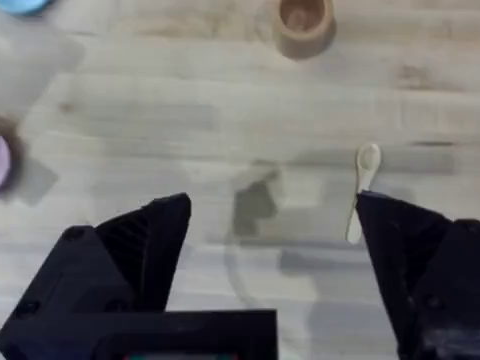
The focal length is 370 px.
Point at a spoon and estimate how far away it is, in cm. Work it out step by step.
Pixel: (369, 153)
Opposite edges: (348, 241), (372, 143)
Apparent span = sqrt((372 - 348)**2 + (241 - 143)**2) = 101 px
Physical span ~ 10.9 cm
Depth = focal length * physical span / apparent span = 370 * 10.9 / 101 = 39.9 cm
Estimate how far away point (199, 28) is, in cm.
40.4
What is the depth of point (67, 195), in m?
0.403
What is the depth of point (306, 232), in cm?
39.7
